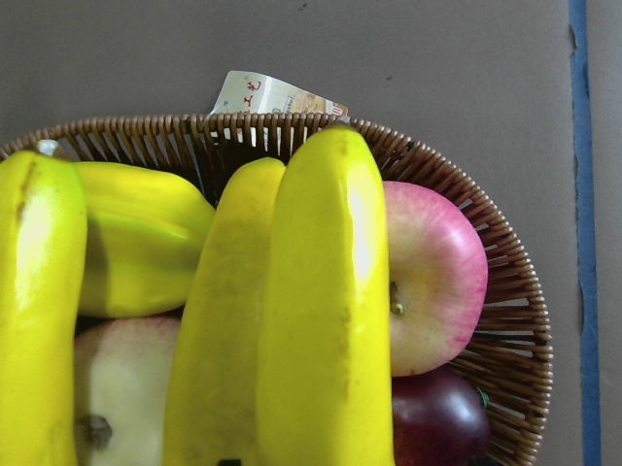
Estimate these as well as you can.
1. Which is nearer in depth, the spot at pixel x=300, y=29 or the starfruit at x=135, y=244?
starfruit at x=135, y=244
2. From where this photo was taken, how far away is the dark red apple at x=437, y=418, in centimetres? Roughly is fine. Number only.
19
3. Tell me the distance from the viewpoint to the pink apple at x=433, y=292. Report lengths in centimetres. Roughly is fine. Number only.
17
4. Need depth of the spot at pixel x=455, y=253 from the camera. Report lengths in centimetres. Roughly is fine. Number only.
17
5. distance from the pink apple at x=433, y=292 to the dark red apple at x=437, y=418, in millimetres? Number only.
59
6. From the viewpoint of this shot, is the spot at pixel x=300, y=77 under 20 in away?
yep
